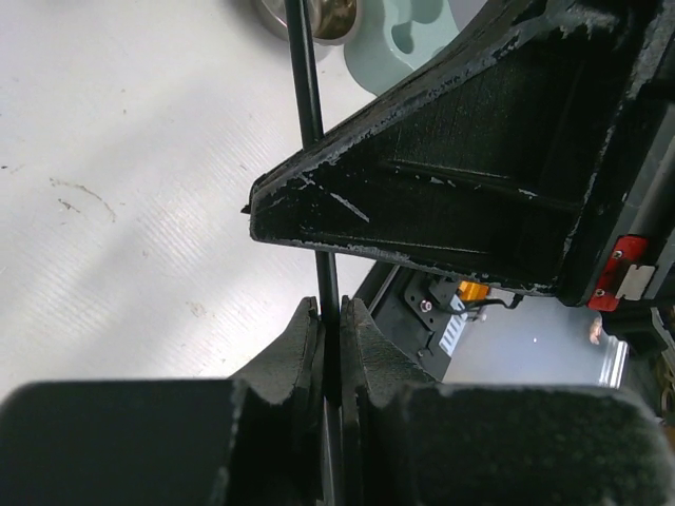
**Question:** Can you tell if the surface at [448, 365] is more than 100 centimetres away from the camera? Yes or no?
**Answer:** no

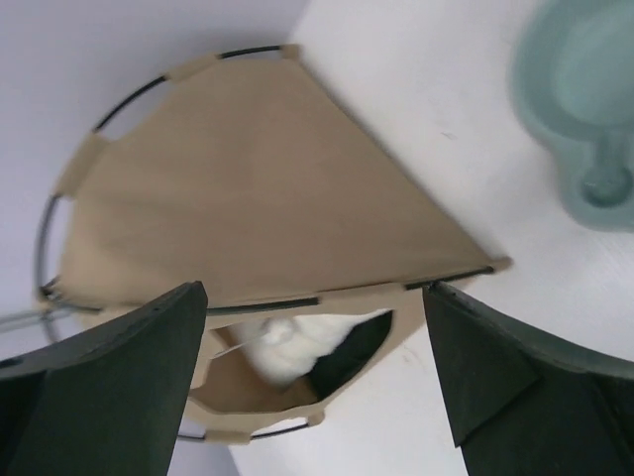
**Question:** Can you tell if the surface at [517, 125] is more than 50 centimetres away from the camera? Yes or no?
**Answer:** no

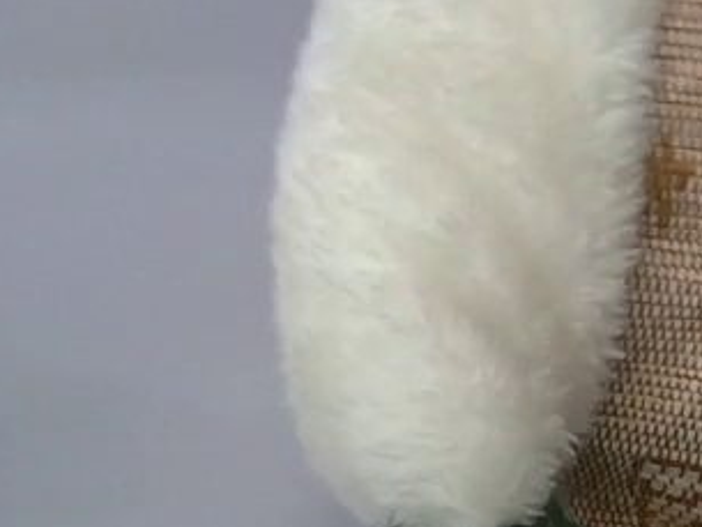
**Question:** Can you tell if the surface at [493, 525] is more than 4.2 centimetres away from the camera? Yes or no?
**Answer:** yes

